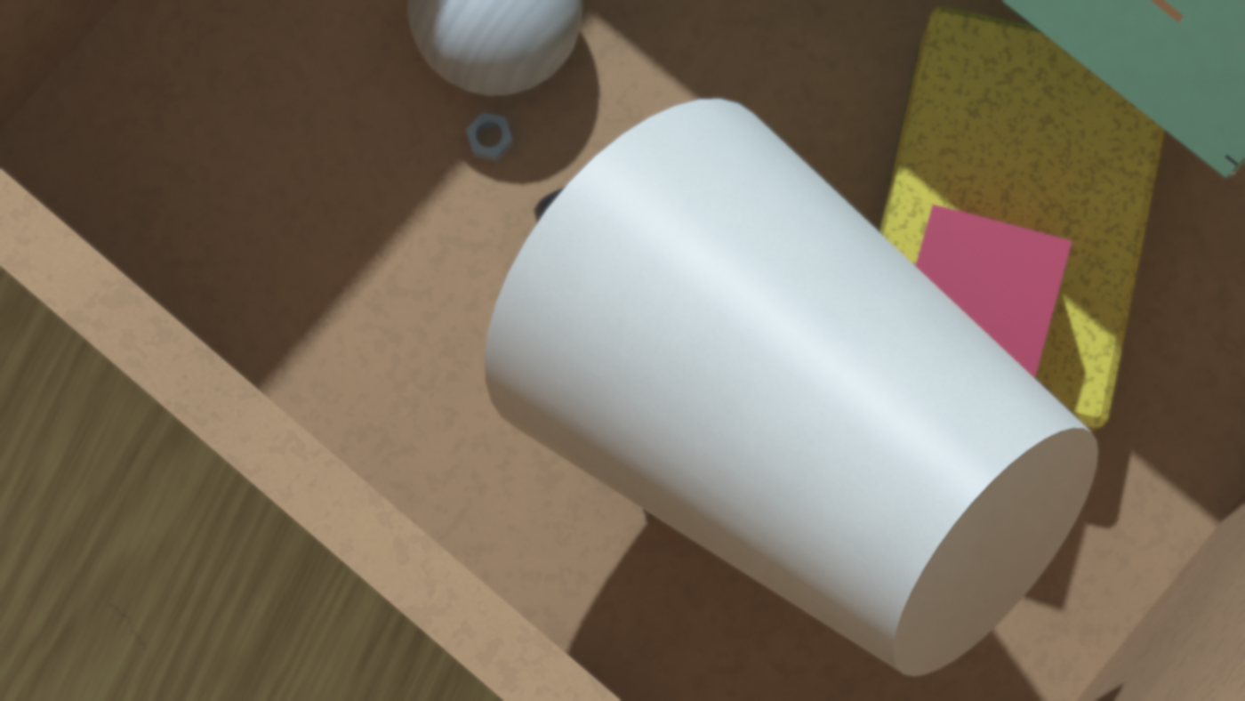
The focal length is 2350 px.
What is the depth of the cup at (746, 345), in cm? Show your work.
True size ≈ 11.8 cm
Edge pixels: (546, 212), (1056, 552)
Size in the image = √((1056 - 546)² + (552 - 212)²) = 613 px
Distance = focal length · true size / size in the image = 2350 · 11.8 / 613 = 45.2 cm
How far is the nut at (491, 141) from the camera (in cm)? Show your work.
True size ≈ 1.2 cm
Edge pixels: (482, 112), (497, 160)
Size in the image = √((497 - 482)² + (160 - 112)²) = 50 px
Distance = focal length · true size / size in the image = 2350 · 1.2 / 50 = 56.4 cm
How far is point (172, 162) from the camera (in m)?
0.553
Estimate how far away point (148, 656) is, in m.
0.537
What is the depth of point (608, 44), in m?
0.557
